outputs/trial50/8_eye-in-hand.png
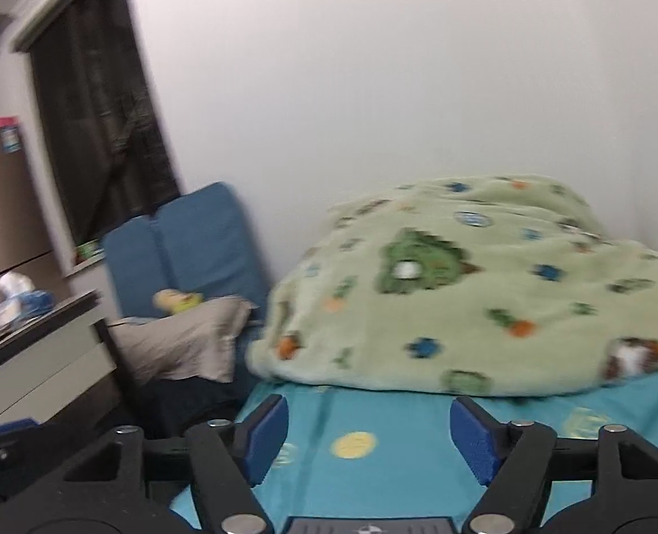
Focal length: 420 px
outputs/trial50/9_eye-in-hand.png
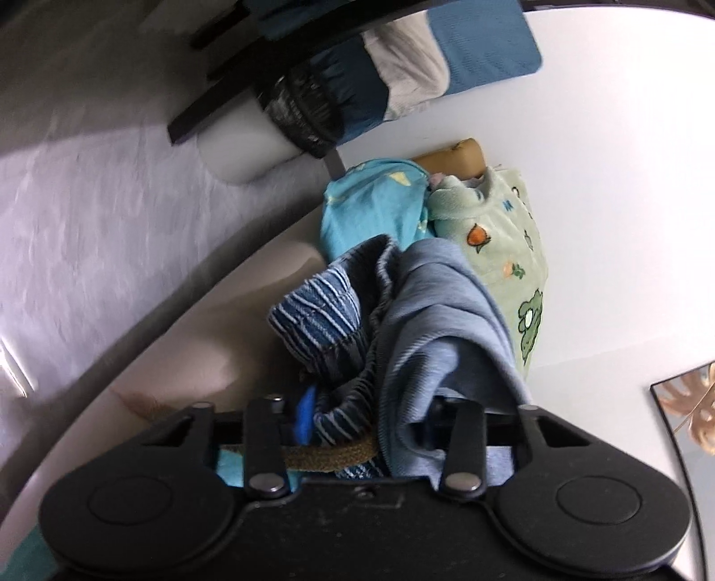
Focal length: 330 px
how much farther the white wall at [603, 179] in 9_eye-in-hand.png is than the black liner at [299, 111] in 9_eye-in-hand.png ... 38.9 cm
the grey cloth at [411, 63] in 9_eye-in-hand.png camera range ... 53.9 cm
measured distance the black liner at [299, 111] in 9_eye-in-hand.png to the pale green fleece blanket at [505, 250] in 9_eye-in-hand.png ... 49.6 cm
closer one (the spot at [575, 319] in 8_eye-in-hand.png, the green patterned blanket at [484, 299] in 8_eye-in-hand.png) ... the spot at [575, 319] in 8_eye-in-hand.png
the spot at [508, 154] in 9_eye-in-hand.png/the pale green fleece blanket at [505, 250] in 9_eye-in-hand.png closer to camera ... the pale green fleece blanket at [505, 250] in 9_eye-in-hand.png
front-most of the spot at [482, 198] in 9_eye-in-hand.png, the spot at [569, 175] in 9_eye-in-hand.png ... the spot at [482, 198] in 9_eye-in-hand.png
